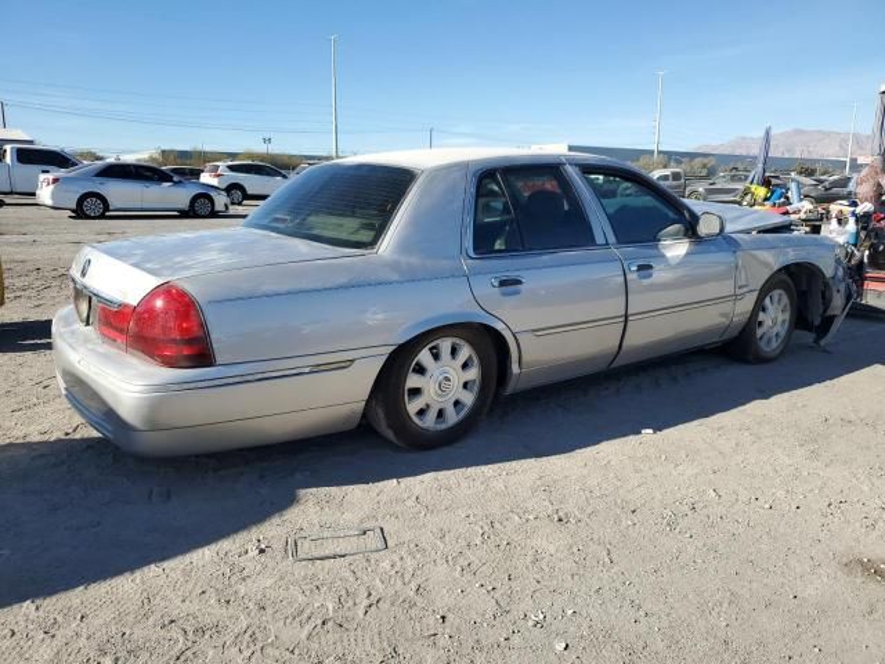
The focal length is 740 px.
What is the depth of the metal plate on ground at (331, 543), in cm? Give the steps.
Edges: (287, 550), (386, 538)
Real span ≈ 39.1 cm
Span in the image = √((386 − 287)² + (550 − 538)²) = 100 px
Distance = focal length × real span ÷ span in the image = 740 × 39.1 ÷ 100 = 289.3 cm
